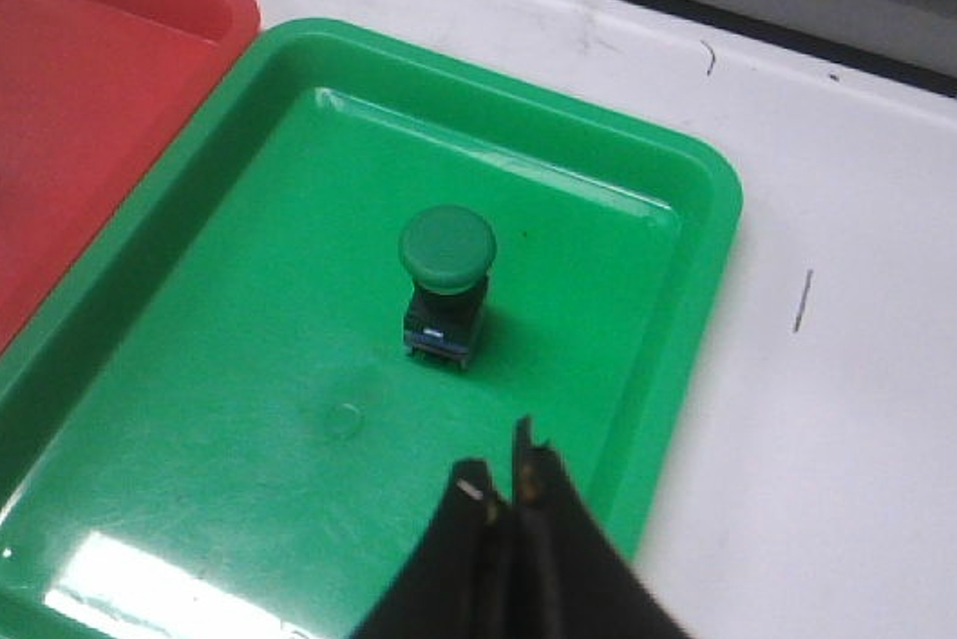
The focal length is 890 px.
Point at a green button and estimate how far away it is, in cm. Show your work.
Location: (447, 239)
Opposite edges: (408, 269), (489, 228)
Size in pixels = √((489 − 408)² + (269 − 228)²) = 91 px
Physical size ≈ 3.5 cm
Distance = focal length × physical size / size in pixels = 890 × 3.5 / 91 = 34.2 cm
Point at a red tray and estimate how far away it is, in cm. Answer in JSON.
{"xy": [73, 47], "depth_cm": 48.7}
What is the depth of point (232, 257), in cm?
42.4
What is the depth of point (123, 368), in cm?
39.1
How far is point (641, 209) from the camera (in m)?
0.455
